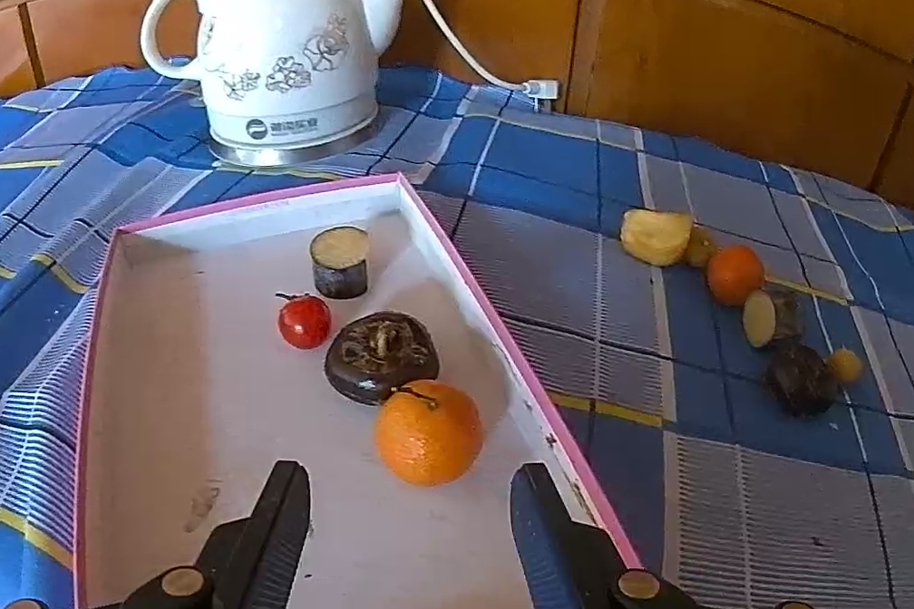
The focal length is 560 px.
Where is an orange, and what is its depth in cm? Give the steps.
Location: (429, 427)
Edges: (374, 433), (482, 433)
Size in the image = 482 − 374 = 108 px
True size ≈ 4.1 cm
Distance from the camera = focal length × true size ÷ size in the image = 560 × 4.1 ÷ 108 = 21.3 cm
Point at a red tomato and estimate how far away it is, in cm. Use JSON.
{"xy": [303, 321], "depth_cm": 26.1}
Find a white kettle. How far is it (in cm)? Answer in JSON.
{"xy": [287, 46], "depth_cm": 36.0}
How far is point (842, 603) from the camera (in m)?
0.169
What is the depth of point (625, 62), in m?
0.488
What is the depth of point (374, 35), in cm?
40.1
